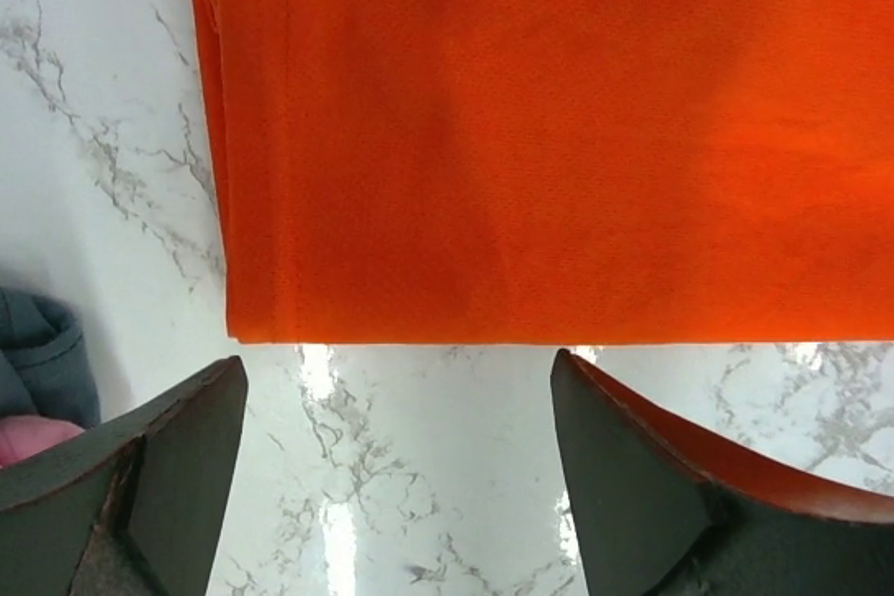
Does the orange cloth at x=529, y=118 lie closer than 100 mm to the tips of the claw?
yes
